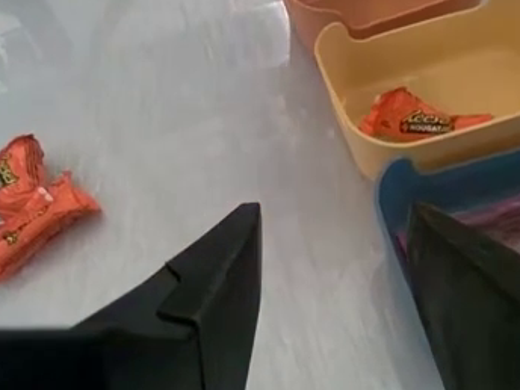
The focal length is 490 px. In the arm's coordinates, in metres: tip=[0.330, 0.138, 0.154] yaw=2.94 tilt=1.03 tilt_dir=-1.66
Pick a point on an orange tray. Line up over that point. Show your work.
Orange tray: pixel (374, 6)
Going straight down, the gripper lands at: (377, 385)
Offset right in the picture ≈ 0.024 m
Offset up in the picture ≈ 0.271 m
Picture right, in the arm's axes = (cos(yaw), sin(yaw)) = (cos(2.94), sin(2.94)) = (-0.980, 0.200)
Picture up, in the arm's axes = (-sin(yaw), cos(yaw)) = (-0.200, -0.980)
Move = offset right · picture right + offset up · picture up = 0.024 · (-0.980, 0.200) + 0.271 · (-0.200, -0.980) = (-0.078, -0.261) m
Goal = tip + move = (0.330, 0.138) + (-0.078, -0.261) = (0.252, -0.123) m
Length of the move = √((-0.078)² + (-0.261)²) = 0.272 m
Lined up before moving (within 0.02 m)? 0.272 ≥ 0.02, so no
